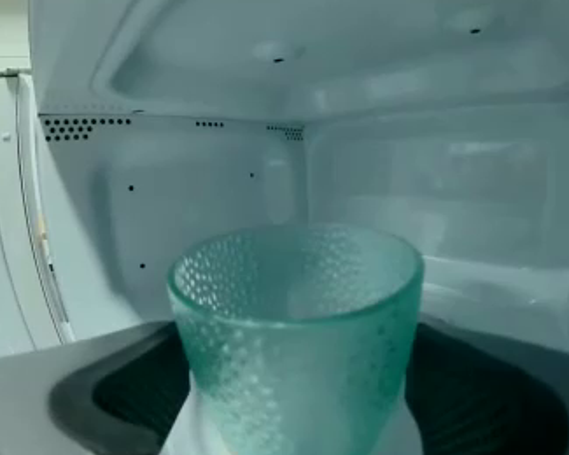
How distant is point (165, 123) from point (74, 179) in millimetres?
81

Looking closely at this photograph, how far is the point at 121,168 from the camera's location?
0.566ft

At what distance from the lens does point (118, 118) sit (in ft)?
0.528

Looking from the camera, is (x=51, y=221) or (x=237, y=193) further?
(x=237, y=193)

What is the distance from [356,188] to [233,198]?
0.133 meters

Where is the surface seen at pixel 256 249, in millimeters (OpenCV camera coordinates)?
(-11, 9, 106)

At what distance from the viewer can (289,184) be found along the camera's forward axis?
1.009 ft

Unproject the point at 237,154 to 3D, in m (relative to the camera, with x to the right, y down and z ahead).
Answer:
(-0.048, -0.072, 0.256)

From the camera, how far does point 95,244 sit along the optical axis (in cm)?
16.4

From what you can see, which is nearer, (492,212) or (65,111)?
(65,111)

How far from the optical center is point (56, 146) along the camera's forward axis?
13.4 cm

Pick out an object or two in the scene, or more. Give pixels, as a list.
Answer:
- green dimpled glass cup [295, 338]

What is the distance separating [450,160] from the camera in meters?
0.214

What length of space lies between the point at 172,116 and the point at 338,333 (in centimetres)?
20.6

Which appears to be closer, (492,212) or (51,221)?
(51,221)

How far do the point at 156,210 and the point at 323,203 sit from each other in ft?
0.609

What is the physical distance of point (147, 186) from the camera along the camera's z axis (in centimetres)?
19.1

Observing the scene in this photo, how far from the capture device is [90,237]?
0.160 metres
